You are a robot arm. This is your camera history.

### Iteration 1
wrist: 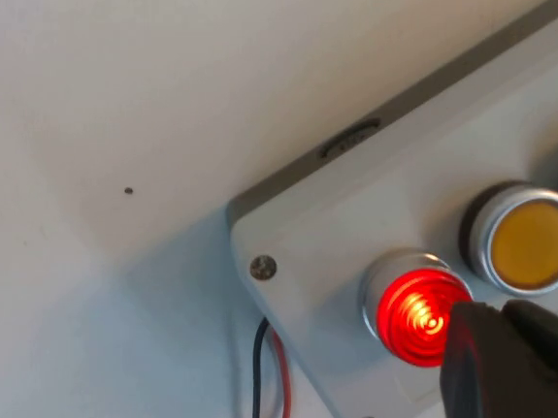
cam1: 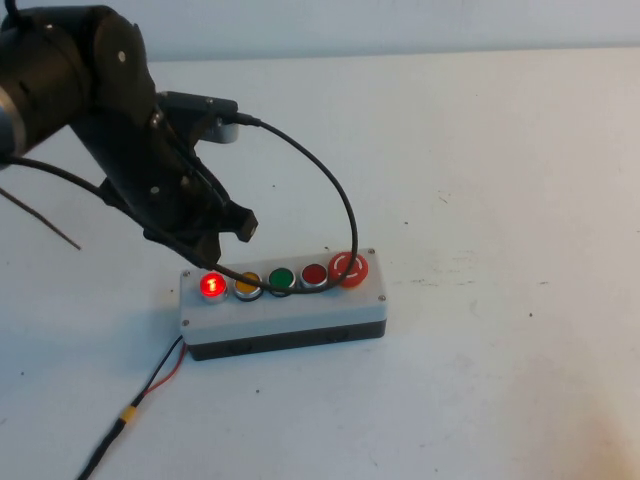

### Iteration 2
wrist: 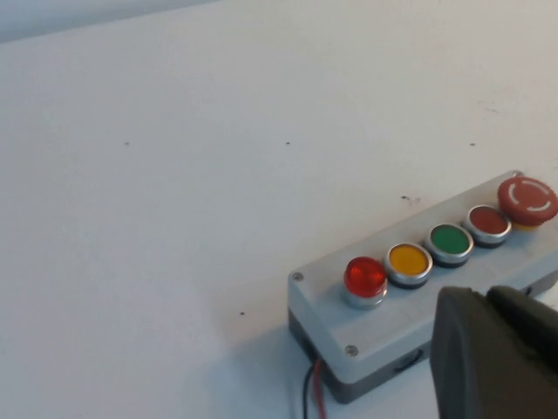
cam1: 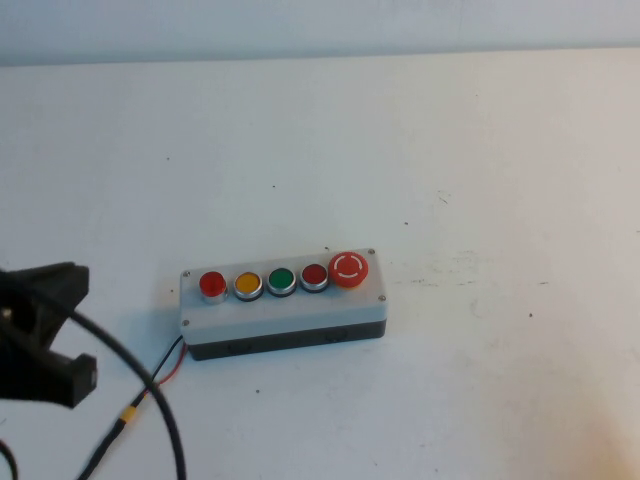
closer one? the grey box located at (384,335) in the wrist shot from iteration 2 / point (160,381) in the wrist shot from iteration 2 The grey box located at (384,335) in the wrist shot from iteration 2
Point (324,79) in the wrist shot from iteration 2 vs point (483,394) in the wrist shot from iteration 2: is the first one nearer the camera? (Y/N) N
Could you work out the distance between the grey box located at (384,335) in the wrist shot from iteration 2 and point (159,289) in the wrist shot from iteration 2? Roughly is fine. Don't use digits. Twenty centimetres
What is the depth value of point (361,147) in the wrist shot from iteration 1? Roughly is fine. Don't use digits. Eighteen centimetres
